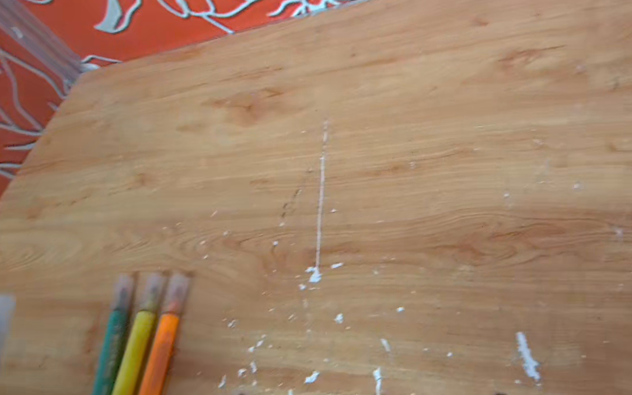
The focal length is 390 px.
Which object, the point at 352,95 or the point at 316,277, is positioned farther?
the point at 352,95

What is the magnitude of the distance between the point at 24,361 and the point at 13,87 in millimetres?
482

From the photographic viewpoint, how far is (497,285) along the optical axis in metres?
0.27

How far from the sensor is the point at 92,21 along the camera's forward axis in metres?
0.71

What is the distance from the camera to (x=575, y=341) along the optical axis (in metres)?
0.23

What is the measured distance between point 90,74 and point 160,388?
2.006 ft

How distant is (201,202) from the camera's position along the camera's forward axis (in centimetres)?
45.8

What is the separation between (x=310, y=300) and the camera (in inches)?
13.14

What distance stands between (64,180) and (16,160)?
0.633 feet

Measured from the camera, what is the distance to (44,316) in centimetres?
47.7

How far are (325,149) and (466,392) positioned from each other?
0.828 feet

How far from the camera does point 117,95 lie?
0.68m

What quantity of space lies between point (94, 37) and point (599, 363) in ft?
2.76

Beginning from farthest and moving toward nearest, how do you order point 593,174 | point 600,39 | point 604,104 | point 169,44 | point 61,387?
point 169,44 → point 61,387 → point 600,39 → point 604,104 → point 593,174

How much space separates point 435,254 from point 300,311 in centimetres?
12.0

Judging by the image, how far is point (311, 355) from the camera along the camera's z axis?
30.9 centimetres

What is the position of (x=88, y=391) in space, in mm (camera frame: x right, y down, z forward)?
(-204, 167, 393)

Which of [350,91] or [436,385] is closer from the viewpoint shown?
[436,385]

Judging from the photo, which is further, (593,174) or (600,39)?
(600,39)

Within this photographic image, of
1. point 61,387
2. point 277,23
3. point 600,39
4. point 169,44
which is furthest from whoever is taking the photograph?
point 169,44

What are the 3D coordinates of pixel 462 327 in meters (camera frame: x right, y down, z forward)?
(0.105, 0.086, 0.267)

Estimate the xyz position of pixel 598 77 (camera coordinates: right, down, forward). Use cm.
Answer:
(24.6, -9.7, 30.9)

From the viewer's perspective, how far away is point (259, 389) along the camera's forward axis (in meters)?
0.32
